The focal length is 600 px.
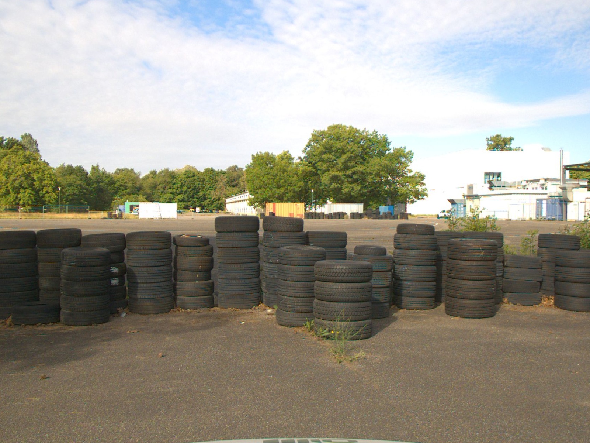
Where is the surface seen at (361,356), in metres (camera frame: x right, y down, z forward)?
(0.64, 1.23, 5.73)

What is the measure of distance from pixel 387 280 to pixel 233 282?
2234 mm

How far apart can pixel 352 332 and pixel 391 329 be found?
41.1 inches

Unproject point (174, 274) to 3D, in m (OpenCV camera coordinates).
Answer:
(-1.75, 0.73, 8.63)

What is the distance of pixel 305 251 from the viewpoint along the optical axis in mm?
7314

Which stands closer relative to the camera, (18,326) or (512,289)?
(18,326)

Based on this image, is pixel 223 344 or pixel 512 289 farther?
pixel 512 289

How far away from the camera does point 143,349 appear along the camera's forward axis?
6335 mm

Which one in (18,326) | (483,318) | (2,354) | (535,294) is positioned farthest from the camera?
(535,294)

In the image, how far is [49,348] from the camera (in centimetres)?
639

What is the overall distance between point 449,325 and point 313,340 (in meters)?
2.09

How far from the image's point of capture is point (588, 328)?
7727 mm

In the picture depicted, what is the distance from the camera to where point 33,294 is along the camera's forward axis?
26.6 ft

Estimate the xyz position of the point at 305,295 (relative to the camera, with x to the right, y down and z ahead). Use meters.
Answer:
(0.13, 0.87, 7.31)

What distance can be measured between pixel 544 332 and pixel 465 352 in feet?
5.83

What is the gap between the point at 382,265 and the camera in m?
8.06

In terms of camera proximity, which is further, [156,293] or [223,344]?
[156,293]

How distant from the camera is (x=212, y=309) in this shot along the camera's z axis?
869 cm

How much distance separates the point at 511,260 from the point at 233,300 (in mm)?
4619

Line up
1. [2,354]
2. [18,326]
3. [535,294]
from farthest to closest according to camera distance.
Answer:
1. [535,294]
2. [18,326]
3. [2,354]

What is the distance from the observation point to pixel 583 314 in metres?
8.81

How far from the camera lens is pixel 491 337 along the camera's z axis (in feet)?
22.7

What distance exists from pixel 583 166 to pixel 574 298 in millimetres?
78899
